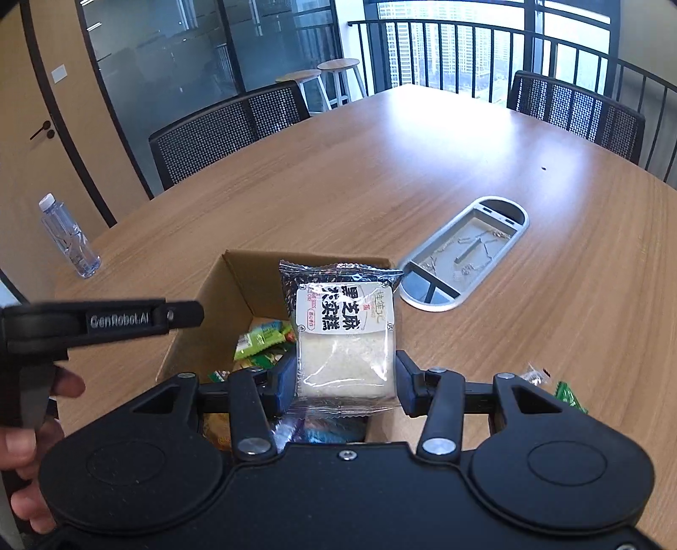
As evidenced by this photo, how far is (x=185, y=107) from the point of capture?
1.54 metres

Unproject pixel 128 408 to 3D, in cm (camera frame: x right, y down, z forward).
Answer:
(-5.6, 3.2, 6.2)

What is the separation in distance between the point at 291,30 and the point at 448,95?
5.263 feet

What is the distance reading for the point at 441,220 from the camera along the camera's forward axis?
42.1cm

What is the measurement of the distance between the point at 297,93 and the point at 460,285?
0.74 meters

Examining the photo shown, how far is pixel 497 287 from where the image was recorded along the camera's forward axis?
332 millimetres

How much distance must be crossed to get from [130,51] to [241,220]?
66.84 inches

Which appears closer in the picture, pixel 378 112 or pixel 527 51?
pixel 378 112

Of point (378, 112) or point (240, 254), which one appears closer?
point (240, 254)

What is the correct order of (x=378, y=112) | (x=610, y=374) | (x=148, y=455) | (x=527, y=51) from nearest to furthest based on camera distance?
(x=148, y=455), (x=610, y=374), (x=378, y=112), (x=527, y=51)

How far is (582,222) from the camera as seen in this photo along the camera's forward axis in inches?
15.09

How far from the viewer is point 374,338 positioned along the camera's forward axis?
14.0cm

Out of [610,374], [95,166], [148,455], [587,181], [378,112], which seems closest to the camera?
[148,455]

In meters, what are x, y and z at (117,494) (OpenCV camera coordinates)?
(-0.040, 0.037, 0.034)

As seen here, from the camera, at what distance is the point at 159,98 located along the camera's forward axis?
4.560 feet

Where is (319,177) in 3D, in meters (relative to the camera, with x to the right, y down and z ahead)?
(-0.048, -0.185, 0.538)

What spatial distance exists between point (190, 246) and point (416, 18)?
2.11m

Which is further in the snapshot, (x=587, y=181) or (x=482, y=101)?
(x=482, y=101)

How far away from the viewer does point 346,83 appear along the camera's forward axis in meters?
1.87

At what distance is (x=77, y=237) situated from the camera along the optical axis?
41.2 centimetres

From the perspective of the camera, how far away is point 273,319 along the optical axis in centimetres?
32.9

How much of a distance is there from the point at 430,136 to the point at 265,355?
563 millimetres

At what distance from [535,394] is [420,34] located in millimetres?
2108
